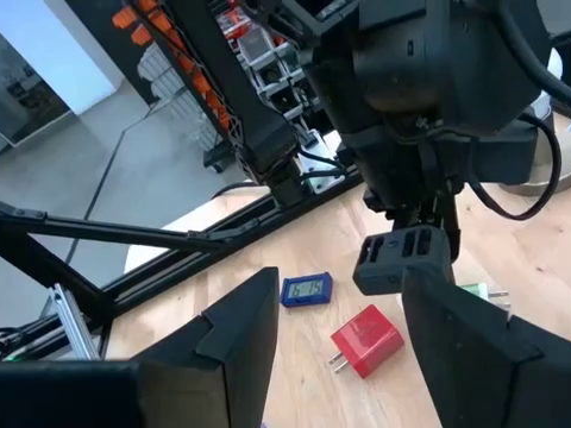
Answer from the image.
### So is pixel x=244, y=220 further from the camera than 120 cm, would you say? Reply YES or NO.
NO.

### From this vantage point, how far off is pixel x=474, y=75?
About 15.8 cm.

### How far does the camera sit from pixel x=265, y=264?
About 55.7 cm.

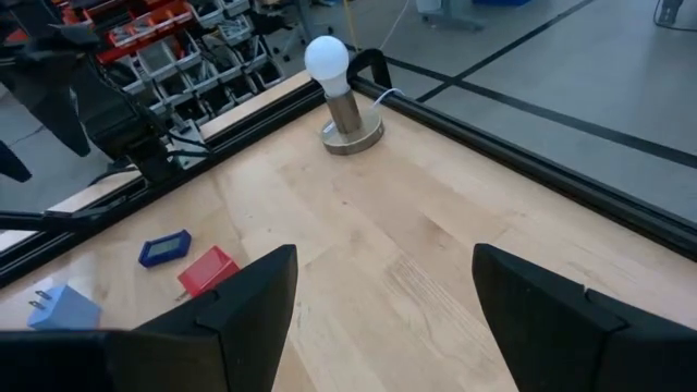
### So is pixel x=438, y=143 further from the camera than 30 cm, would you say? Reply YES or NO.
YES.

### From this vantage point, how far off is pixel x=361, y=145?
About 50.9 cm.

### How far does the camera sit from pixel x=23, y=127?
About 384.8 cm.

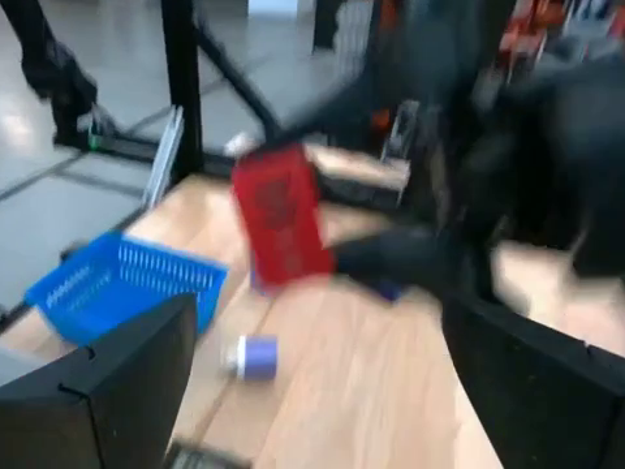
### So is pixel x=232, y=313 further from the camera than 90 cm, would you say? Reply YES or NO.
NO.

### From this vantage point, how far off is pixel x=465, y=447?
About 34.4 cm.

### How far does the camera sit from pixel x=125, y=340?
About 7.3 cm.

